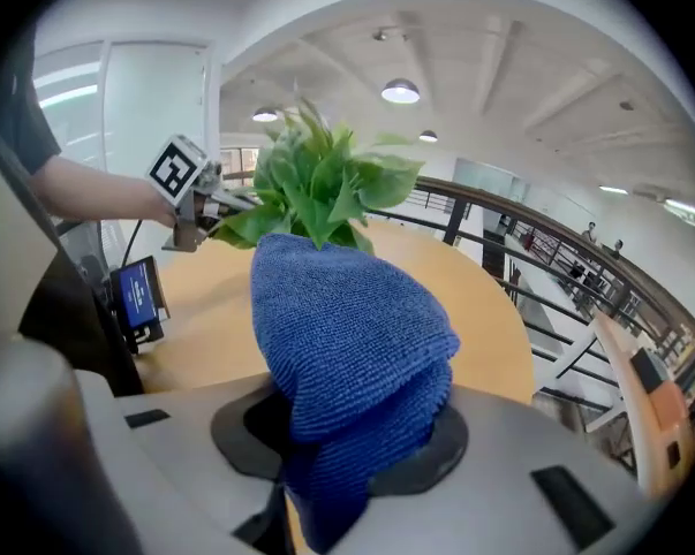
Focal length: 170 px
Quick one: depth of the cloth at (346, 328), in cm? About 6.8 cm.
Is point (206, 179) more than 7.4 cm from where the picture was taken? yes
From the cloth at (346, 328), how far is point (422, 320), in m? About 0.032 m, straight-line.
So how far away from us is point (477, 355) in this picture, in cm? About 24.5 cm from the camera.
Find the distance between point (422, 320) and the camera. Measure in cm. The camera is 7.0 cm from point (422, 320).
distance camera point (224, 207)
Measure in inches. Point (224, 207) sits about 8.3 in away.
